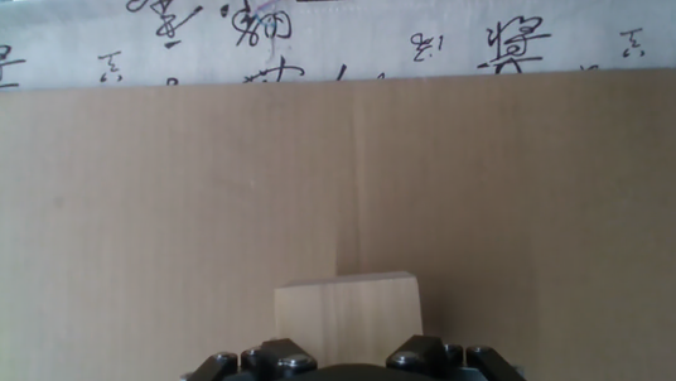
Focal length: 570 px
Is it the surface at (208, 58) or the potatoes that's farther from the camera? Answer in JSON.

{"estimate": null}

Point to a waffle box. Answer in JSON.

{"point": null}

block visible? Answer in JSON.

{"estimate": true}

